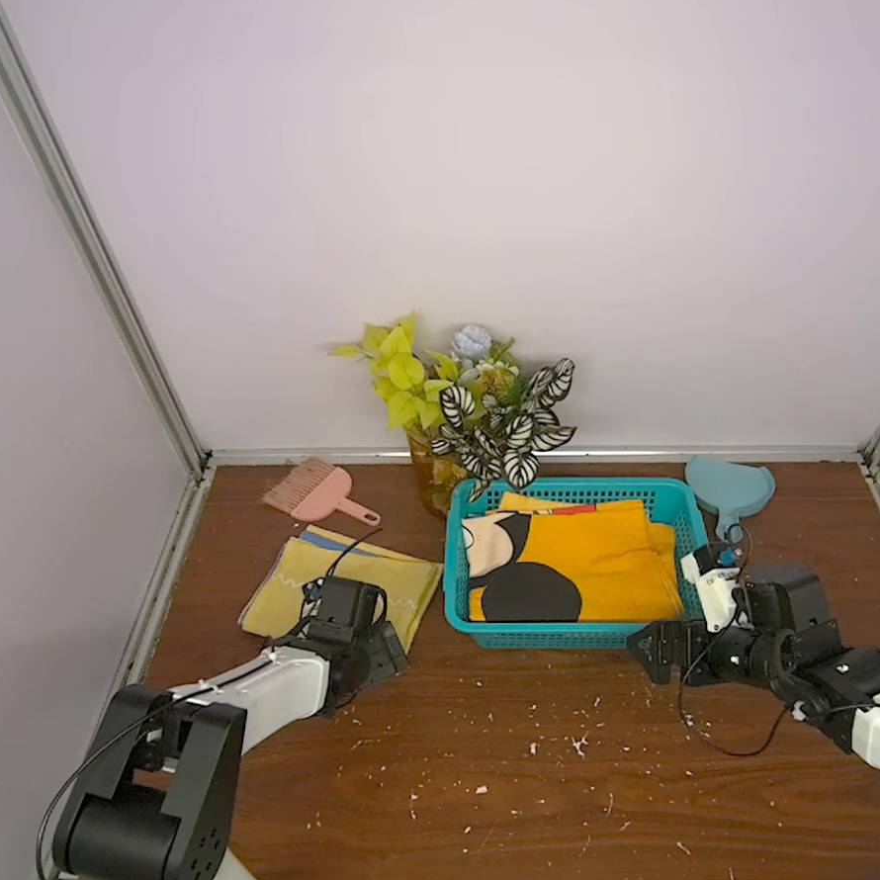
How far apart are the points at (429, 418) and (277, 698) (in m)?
0.428
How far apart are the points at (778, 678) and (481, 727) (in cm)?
41.5
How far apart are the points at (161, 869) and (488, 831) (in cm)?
46.7
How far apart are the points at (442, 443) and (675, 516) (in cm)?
36.8
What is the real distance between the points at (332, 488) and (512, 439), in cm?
39.4
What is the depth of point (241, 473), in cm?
122.4
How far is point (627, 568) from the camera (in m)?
1.010
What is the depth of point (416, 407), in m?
0.926
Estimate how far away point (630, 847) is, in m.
0.831
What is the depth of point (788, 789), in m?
0.875
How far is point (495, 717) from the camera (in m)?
0.933
